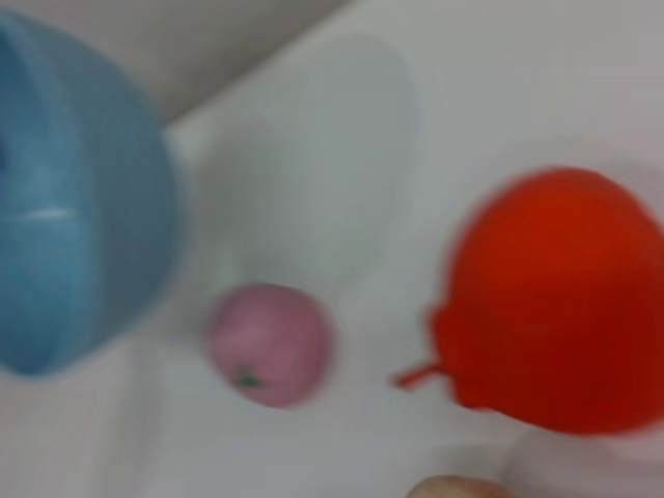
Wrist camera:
the spot at pixel [30, 150] z-depth - 12.4 inches.
measured depth of the spot at pixel [501, 150] - 11.1 inches.
camera range to the spot at pixel [173, 300] - 17.8 inches.
depth reading for the spot at pixel [585, 156] - 9.9 inches.
depth of the spot at pixel [194, 125] - 19.6 inches.
